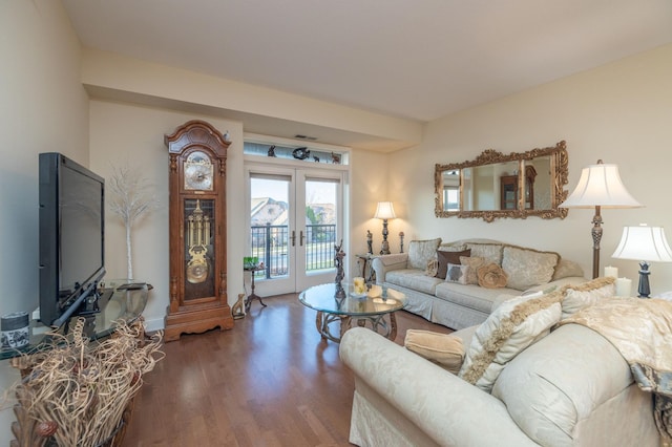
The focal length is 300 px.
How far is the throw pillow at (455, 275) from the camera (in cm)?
349.3
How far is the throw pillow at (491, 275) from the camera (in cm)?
328.1
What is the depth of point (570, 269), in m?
3.066
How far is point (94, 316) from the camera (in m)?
1.794
